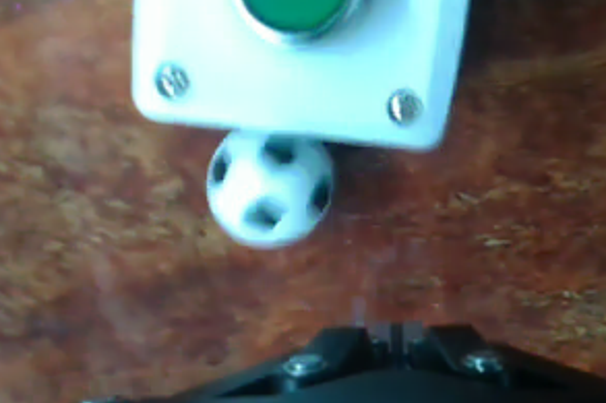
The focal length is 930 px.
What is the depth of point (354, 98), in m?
0.21
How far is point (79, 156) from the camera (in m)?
0.28
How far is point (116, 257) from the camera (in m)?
0.29
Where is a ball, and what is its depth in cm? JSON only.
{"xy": [269, 170], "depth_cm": 24.5}
